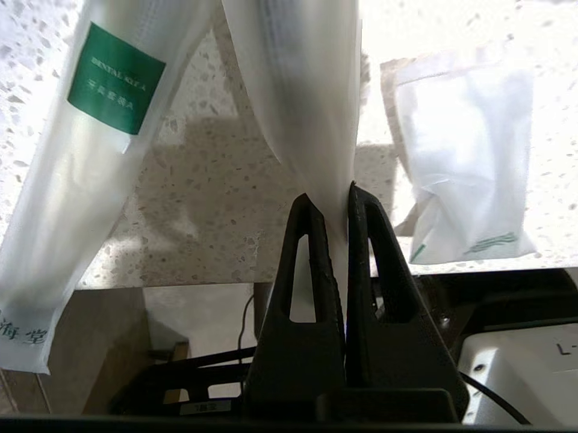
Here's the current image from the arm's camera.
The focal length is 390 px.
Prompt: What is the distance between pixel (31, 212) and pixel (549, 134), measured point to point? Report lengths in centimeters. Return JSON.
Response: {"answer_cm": 22.6}

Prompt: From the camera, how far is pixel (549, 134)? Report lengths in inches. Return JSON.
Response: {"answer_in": 6.8}

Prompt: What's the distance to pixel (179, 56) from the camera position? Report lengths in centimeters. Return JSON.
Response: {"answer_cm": 14.5}

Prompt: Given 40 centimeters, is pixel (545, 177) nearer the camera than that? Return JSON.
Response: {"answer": true}

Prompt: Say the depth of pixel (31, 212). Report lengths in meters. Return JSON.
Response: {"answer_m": 0.164}

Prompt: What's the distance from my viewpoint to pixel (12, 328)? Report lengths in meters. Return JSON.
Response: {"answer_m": 0.172}

